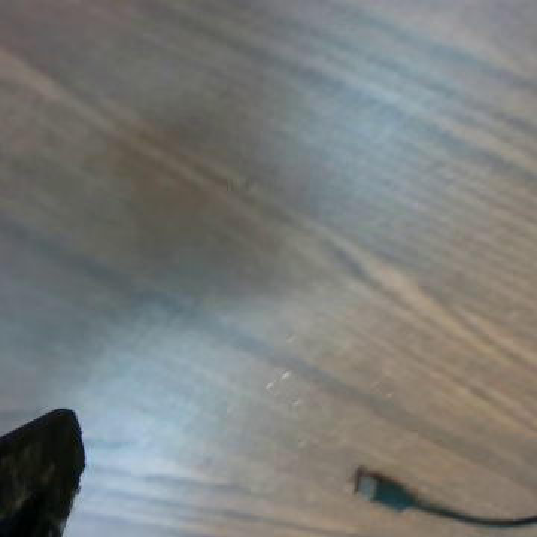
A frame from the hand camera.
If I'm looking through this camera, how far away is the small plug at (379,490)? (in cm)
That's 31.3 cm.
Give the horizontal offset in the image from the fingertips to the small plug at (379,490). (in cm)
Roughly 3.7 cm right for the small plug at (379,490).
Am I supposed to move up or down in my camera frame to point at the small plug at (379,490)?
Shift down.
